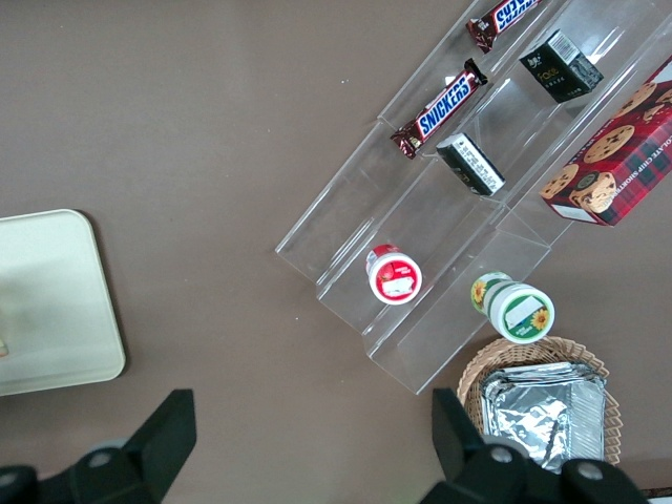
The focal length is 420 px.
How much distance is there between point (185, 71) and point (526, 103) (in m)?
0.454

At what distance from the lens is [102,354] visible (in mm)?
612

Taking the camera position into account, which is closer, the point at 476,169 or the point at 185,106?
the point at 476,169

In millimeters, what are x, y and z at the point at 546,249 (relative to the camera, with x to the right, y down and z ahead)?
(232, 1, 477)

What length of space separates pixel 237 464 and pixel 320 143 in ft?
1.659

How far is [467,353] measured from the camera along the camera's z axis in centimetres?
63.9

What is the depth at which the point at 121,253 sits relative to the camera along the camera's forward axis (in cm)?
59.0

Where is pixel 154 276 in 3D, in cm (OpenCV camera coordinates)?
(-26.8, 4.0, 59.8)

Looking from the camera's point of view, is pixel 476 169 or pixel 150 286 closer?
pixel 476 169

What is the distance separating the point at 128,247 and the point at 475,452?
0.591 metres

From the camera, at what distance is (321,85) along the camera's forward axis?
558 millimetres

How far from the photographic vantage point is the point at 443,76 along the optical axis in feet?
1.827

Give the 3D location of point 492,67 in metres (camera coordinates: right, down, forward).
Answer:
(0.193, -0.233, 0.537)

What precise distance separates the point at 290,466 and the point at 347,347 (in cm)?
21.6

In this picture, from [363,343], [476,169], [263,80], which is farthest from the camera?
[363,343]

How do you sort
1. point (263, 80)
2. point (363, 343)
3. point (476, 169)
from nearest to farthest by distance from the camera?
point (476, 169), point (263, 80), point (363, 343)

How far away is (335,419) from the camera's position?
64.5 cm

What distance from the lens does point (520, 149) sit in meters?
0.574

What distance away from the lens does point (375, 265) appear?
411 millimetres

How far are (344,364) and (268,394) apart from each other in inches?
4.92

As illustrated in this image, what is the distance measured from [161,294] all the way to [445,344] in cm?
40.2

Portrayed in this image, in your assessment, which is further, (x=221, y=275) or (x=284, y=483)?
(x=284, y=483)

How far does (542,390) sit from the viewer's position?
0.587 m
